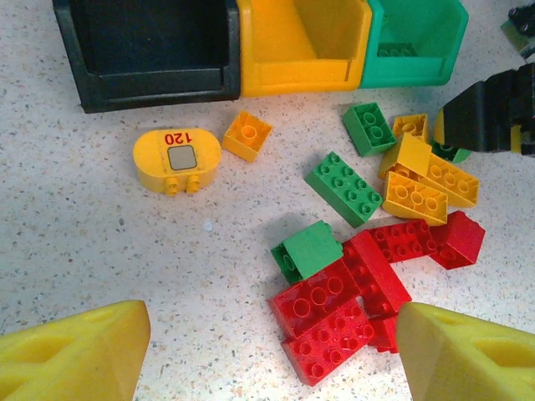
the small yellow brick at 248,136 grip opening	3 cm.
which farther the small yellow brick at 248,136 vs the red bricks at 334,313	The small yellow brick.
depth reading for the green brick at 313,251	24 cm.
